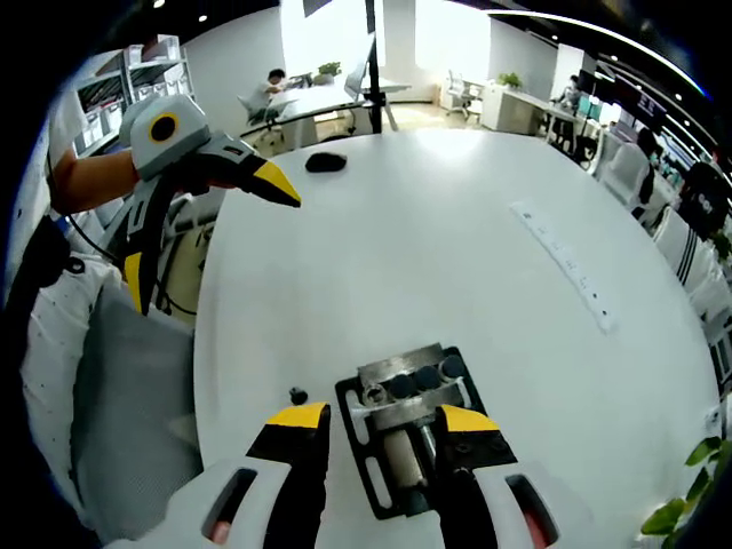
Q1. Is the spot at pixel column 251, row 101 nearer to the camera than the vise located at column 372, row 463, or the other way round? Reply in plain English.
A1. The vise located at column 372, row 463 is in front.

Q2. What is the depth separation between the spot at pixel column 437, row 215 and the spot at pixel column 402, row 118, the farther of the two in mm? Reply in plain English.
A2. It's 2538mm farther away.

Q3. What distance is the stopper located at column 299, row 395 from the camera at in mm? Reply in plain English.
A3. 221mm or so.

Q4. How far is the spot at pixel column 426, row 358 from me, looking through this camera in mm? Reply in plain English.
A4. The spot at pixel column 426, row 358 sits about 206mm away.

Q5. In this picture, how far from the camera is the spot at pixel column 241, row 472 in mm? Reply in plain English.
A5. It's 49mm away.

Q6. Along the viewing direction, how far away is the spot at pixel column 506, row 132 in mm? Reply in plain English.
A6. Estimated at 2733mm.

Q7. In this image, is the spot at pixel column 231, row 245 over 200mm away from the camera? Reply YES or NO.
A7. YES

